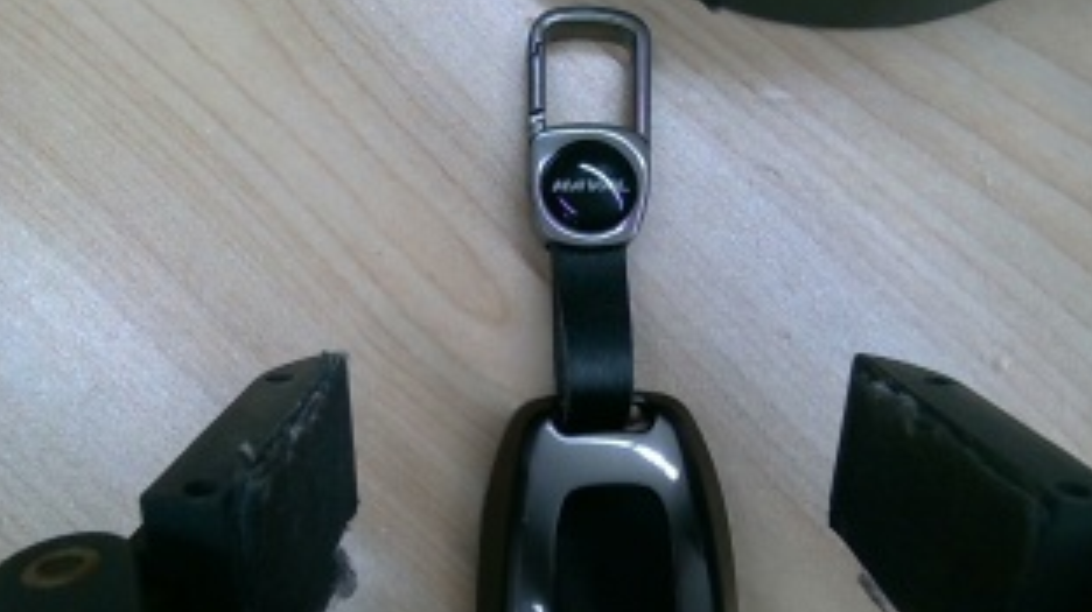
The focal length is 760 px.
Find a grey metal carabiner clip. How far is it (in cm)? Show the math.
Location: (589, 159)
Edge pixels: (530, 127), (649, 127)
Apparent span = 649 - 530 = 119 px
Physical span ≈ 2.1 cm
Distance from the camera = focal length * physical span / apparent span = 760 * 2.1 / 119 = 13.4 cm
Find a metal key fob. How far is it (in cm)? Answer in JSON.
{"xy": [603, 543], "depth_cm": 11.5}
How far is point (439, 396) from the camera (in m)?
0.131
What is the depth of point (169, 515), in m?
0.067
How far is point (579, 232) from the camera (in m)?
0.124
